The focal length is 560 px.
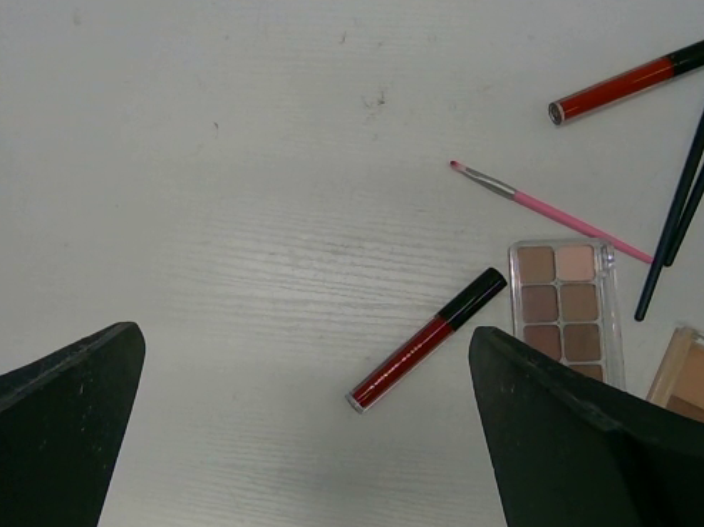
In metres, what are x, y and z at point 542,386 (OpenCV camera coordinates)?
(0.034, 0.022, 0.102)

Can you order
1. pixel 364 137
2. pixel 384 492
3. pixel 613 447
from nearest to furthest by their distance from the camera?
pixel 613 447
pixel 384 492
pixel 364 137

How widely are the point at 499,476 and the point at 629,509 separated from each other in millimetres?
56

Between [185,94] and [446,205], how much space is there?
0.538 ft

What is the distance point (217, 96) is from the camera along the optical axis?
12.66 inches

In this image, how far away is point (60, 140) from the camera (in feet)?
1.05

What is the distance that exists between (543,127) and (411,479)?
204mm

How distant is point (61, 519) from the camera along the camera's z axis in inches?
4.04

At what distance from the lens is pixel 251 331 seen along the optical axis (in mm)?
303

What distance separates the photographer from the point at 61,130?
0.32 meters

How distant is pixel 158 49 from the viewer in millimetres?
327

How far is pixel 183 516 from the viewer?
0.954 feet

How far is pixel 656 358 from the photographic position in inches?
11.63

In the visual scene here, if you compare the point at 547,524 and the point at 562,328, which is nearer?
the point at 547,524

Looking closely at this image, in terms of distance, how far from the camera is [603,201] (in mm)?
307

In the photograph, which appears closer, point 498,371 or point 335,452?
point 498,371

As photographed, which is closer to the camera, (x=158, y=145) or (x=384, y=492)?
(x=384, y=492)

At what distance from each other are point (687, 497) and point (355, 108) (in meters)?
0.28

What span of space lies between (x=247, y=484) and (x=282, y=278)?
0.11 m

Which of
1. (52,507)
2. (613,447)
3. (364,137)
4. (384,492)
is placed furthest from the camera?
(364,137)

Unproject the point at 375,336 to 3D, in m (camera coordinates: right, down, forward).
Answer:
(0.012, 0.039, 0.301)

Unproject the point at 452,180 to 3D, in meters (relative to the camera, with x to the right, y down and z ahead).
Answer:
(0.055, -0.046, 0.311)

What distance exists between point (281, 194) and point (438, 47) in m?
0.12
